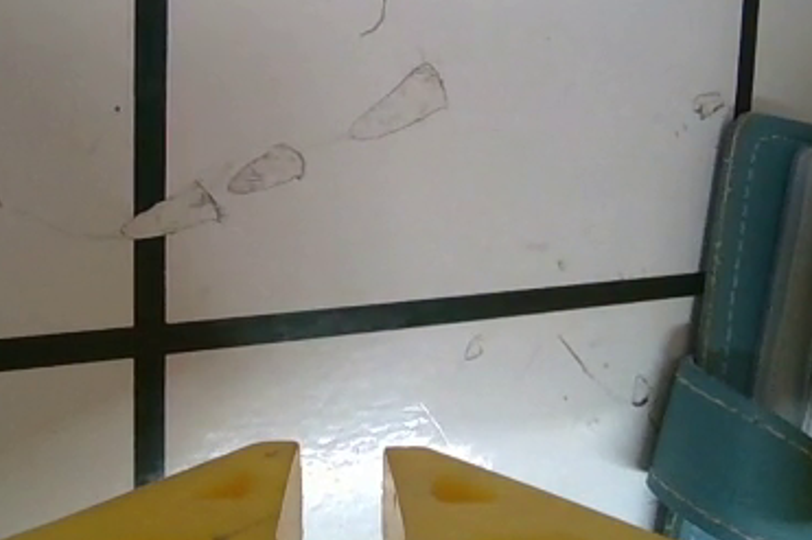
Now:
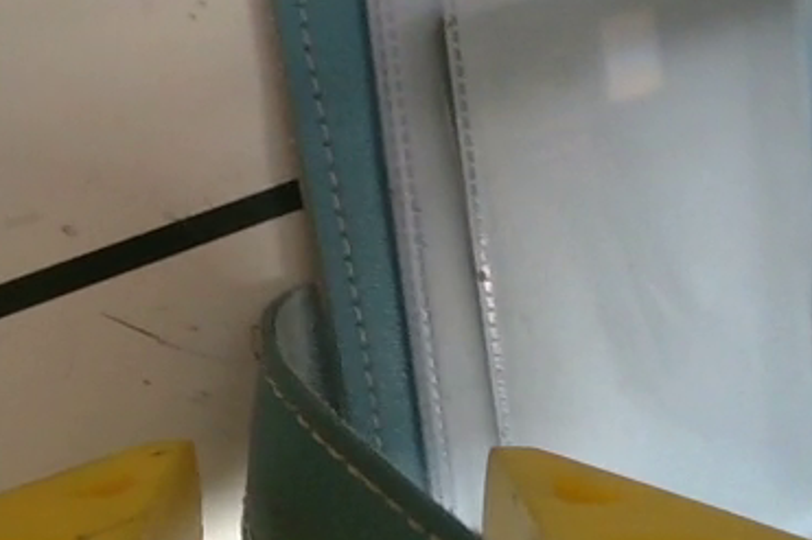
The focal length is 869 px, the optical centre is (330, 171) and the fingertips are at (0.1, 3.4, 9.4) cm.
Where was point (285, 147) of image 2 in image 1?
[701, 247]
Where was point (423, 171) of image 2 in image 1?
[787, 292]
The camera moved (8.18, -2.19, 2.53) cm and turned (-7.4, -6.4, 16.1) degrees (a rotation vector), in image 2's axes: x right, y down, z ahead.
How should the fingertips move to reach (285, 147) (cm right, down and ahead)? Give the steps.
Same point in image 1: (701, 247)
Lens distortion: small
Corrected for the turn = (701, 247) rotated by (7.4, 6.4, -16.1) degrees = (814, 10)
Parallax in x = 814 - 285 = 529 px
Pixels from centre = 814 - 330 = 484 px
Depth = (focal length × move right - pixels from centre × move ahead) / parallax = (869 × 8.18 - 484 × 2.53) / 529 = (7108.42 - 1224.52) / 529 = 5883.9 / 529 = 11.1 cm
Right of the camera = (x - centre x) × depth / focal length = (285 - 330) × 11.1 / 869 = -0.6 cm
Down from the camera = (y - centre y) × depth / focal length = (147 - 171) × 11.1 / 869 = -0.3 cm
From the fingertips = (right, down, depth) - fingertips = (-0.6, -0.3, 11.1) - (0.1, 3.4, 9.4) = (-0.7, -3.7, 1.7) cm
Between the fingers? no
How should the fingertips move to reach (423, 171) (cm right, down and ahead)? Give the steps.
Same point in image 1: (787, 292)
Lens distortion: small
Corrected for the turn = (787, 292) rotated by (7.4, 6.4, -16.1) degrees = (919, 30)
Parallax in x = 919 - 423 = 496 px
Pixels from centre = 919 - 330 = 589 px
Depth = (focal length × move right - pixels from centre × move ahead) / parallax = (869 × 8.18 - 589 × 2.53) / 496 = (7108.42 - 1490.17) / 496 = 5618.25 / 496 = 11.3 cm
Right of the camera = (x - centre x) × depth / focal length = (423 - 330) × 11.3 / 869 = 1.2 cm
Down from the camera = (y - centre y) × depth / focal length = (171 - 171) × 11.3 / 869 = 0.0 cm
From the fingertips = (right, down, depth) - fingertips = (1.2, 0.0, 11.3) - (0.1, 3.4, 9.4) = (1.1, -3.4, 1.9) cm
Between the fingers? no
